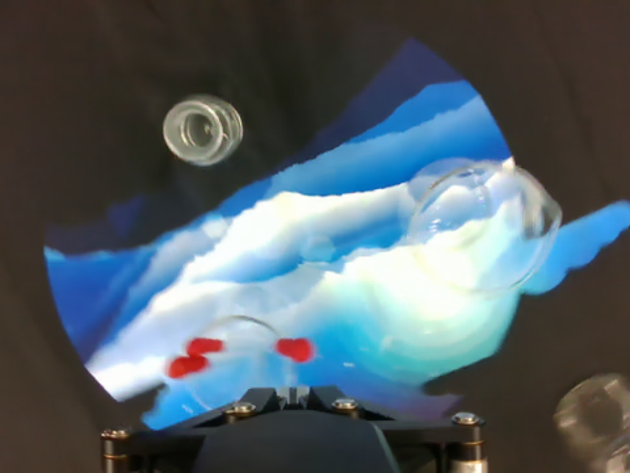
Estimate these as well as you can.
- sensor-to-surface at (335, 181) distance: 17.5 in
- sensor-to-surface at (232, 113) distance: 16.7 in
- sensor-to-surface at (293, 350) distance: 18.6 in
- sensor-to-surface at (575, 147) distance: 17.2 in
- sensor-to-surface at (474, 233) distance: 17.7 in
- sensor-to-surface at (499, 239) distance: 17.8 in
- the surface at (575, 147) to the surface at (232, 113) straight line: 9.8 in
